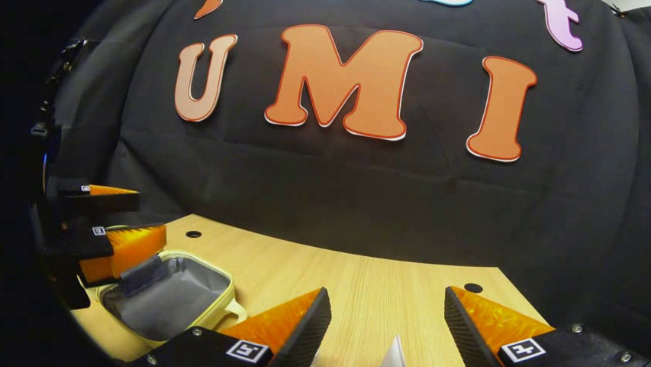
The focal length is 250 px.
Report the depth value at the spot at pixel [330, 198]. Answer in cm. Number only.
65.3
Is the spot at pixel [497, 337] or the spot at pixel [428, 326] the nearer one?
spot at pixel [497, 337]
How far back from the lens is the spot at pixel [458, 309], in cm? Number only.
10.1
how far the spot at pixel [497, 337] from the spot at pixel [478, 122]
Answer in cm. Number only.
56.6
